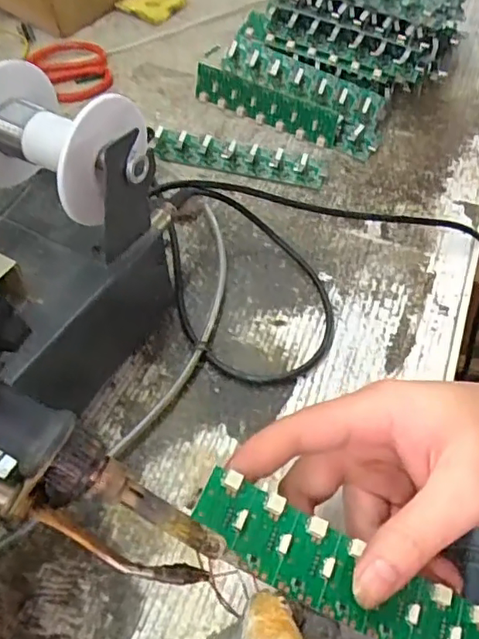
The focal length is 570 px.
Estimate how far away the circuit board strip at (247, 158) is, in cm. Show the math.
Opposite edges: (149, 142), (326, 174)
Physical span ≈ 14.3 cm
Span in the image = sqrt((326 - 149)^2 + (174 - 142)^2) = 180 px
Depth = focal length * physical span / span in the image = 570 * 14.3 / 180 = 45.3 cm
